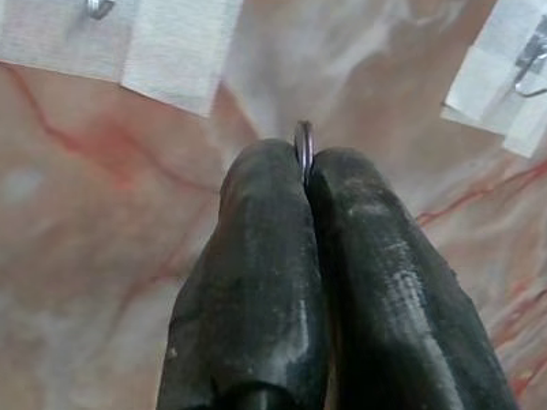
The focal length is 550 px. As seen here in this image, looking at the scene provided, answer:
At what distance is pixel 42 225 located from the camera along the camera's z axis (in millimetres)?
173

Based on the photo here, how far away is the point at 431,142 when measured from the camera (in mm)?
268

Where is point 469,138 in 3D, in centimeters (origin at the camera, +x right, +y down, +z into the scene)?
(9.9, -3.5, 28.4)

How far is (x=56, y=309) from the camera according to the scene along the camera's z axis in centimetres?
19.6

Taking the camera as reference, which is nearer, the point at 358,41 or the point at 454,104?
the point at 358,41

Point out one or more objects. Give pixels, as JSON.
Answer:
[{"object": "thin metal ring", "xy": [303, 143]}]

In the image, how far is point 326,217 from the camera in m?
0.074

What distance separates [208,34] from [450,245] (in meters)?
0.226

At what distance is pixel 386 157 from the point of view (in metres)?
0.254

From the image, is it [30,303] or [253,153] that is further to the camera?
[30,303]

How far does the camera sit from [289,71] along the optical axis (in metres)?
0.195

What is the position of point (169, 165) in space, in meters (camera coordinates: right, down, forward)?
(-0.036, -0.014, 0.189)

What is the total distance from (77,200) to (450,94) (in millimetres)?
173

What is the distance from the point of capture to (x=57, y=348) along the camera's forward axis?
207 millimetres

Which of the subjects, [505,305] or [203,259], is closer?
[203,259]

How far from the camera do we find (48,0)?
13.5cm

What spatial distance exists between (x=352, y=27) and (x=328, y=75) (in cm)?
1.9

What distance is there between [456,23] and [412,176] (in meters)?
0.076
